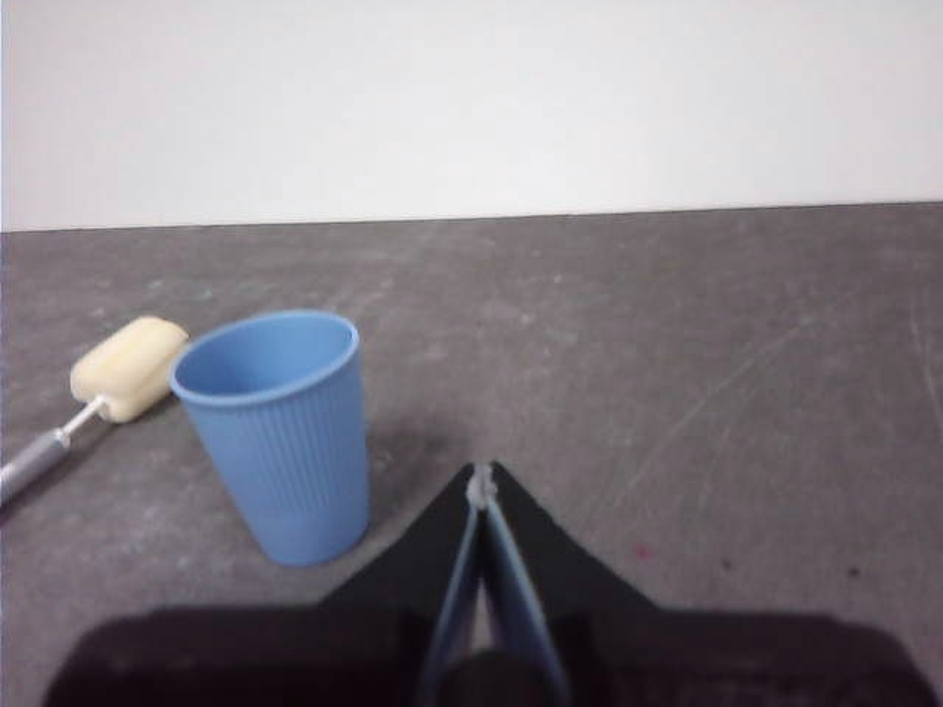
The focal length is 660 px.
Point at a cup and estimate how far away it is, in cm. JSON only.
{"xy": [299, 482], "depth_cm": 28.3}
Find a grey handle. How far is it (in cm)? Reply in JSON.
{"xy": [47, 449], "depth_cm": 40.5}
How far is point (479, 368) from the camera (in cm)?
47.3
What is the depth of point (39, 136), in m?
0.81
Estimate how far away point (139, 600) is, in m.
0.32
